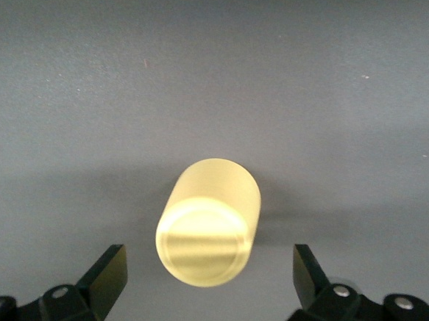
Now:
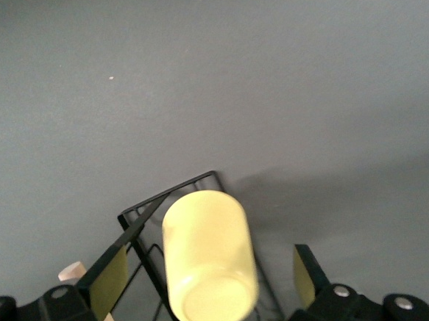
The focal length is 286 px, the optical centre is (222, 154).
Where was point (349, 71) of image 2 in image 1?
[86, 250]
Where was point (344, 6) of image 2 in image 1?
[88, 183]
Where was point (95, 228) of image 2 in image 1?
out of view
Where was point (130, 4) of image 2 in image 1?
out of view
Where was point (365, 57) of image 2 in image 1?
[104, 241]
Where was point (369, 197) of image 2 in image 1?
out of view
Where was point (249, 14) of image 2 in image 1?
out of view
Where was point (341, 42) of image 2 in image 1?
[81, 219]
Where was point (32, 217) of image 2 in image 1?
out of view
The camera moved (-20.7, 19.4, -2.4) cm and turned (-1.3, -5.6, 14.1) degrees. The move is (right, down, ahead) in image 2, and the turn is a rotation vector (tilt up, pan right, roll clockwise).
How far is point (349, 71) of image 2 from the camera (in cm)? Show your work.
Same point in image 1: (86, 250)
Lens distortion: small
Corrected for the turn = (86, 250) rotated by (1.3, 5.6, -14.1) degrees = (145, 265)
Disparity in x = 145 - 349 = -204 px
Pixels from centre = 145 - 222 = -77 px
Depth = (focal length × move right - pixels from centre × move ahead) / disparity = (286 × (-20.7) - (-77) × (-2.4)) / (-204) = (-5920.2 - 184.8) / (-204) = -6105 / (-204) = 29.9 cm
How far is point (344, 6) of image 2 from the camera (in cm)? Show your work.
Same point in image 1: (88, 183)
Lens distortion: small
Corrected for the turn = (88, 183) rotated by (1.3, 5.6, -14.1) degrees = (130, 203)
Disparity in x = 130 - 344 = -214 px
Pixels from centre = 130 - 222 = -92 px
Depth = (focal length × move right - pixels from centre × move ahead) / disparity = (286 × (-20.7) - (-92) × (-2.4)) / (-214) = (-5920.2 - 220.8) / (-214) = -6141 / (-214) = 28.7 cm
